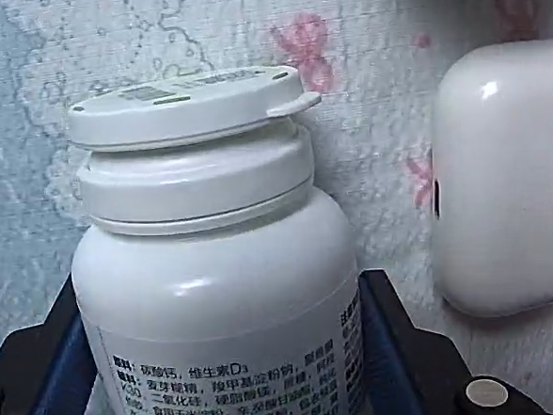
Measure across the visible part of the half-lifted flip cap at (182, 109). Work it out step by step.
True size ~ 3.6 cm
Endpoints: (68, 130), (305, 88)
Apparent size = sqrt((305 - 68)**2 + (130 - 88)**2) = 241 px
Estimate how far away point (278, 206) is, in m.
0.081
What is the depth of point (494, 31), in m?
0.105
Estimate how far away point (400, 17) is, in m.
0.105
